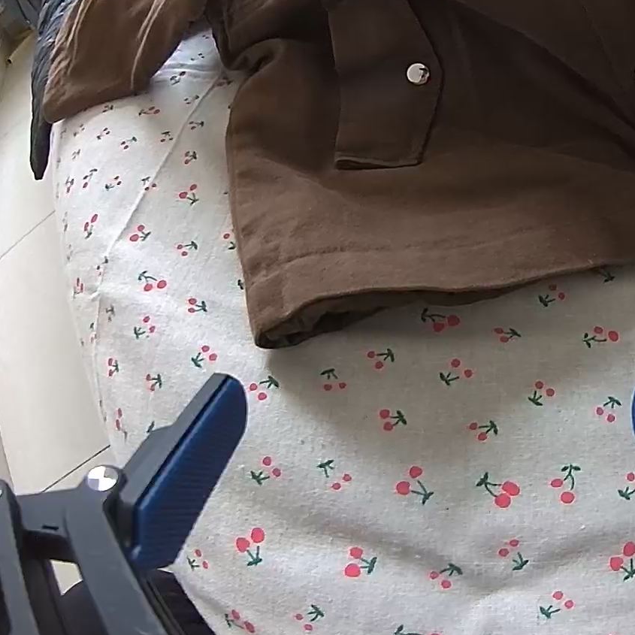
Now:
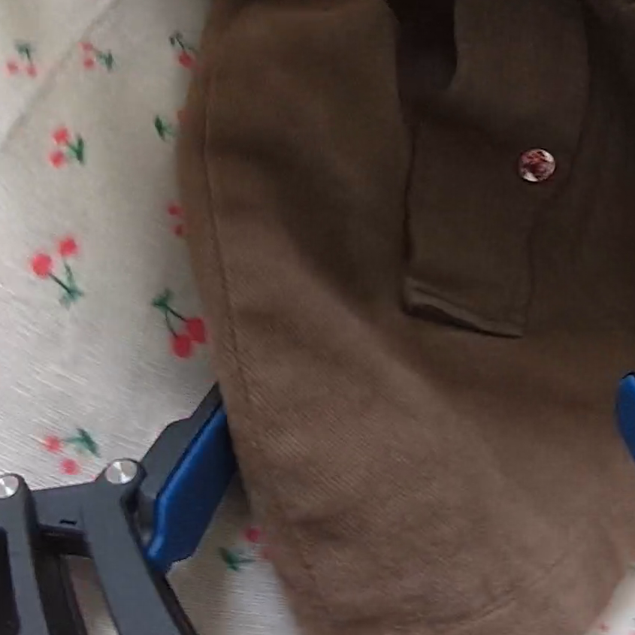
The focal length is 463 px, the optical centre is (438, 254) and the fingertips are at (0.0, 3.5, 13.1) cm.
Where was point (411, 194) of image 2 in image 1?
[340, 117]
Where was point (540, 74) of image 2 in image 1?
[382, 28]
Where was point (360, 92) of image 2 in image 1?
[284, 91]
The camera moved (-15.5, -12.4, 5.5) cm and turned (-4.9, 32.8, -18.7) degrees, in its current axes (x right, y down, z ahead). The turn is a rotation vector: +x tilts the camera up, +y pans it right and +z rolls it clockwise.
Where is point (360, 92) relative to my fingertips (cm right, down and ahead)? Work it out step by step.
Same point in image 1: (284, 91)
Lens distortion: large, but it has little effect on this depth
With the camera's turn undone = (284, 91) rotated by (4.9, -32.8, 18.7) degrees = (-28, -163)
Parallax in x = -28 - 360 = -388 px
Pixels from centre = -28 - 438 = -466 px
Depth = (focal length · move right - pixels from centre · move ahead) / parallax = (463 · (-15.5) - (-466) · 5.5) / (-388) = (-7176.5 - (-2563)) / (-388) = -4613.5 / (-388) = 11.9 cm
Right of the camera ≈ -2.1 cm
Down from the camera ≈ -4.4 cm
From the fingertips = (right, down, depth) - fingertips = (-2.1, -4.4, 11.9) - (0.0, 3.5, 13.1) = (-2.1, -7.9, -1.2) cm
Would closing now pinch that exact spot? no
